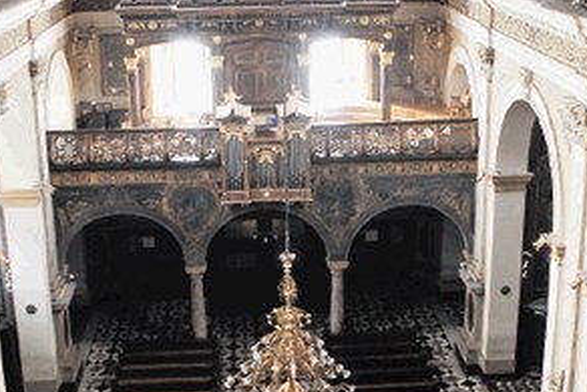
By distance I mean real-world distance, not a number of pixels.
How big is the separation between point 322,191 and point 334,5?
3.64 meters

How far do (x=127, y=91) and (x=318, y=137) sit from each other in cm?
504

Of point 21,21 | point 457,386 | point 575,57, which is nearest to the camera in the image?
point 575,57

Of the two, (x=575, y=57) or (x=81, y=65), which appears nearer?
(x=575, y=57)

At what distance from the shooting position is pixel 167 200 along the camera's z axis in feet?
60.5

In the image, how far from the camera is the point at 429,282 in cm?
2223

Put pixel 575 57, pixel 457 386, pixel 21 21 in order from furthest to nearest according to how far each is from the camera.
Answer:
pixel 457 386, pixel 21 21, pixel 575 57

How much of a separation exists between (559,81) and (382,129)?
5651 mm

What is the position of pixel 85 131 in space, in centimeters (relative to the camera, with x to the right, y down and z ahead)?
(-379, -118, 1780)

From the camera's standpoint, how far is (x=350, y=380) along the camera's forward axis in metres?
16.7

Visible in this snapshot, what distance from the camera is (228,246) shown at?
869 inches

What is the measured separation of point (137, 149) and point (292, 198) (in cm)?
301

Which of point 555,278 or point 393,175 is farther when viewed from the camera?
point 393,175

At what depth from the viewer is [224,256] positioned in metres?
22.2

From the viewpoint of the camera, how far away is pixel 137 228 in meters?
21.7

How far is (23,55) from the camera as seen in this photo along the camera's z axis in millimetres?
15660

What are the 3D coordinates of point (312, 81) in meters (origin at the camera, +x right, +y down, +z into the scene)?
(0.44, -2.64, 22.38)

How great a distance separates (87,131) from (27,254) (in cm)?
249

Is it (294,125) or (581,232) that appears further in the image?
(294,125)

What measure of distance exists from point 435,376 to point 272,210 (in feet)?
15.7

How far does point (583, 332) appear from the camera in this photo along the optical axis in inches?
495

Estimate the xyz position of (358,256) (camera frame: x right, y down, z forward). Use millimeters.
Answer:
(1498, 1377, 22467)

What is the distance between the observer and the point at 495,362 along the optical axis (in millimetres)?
17960
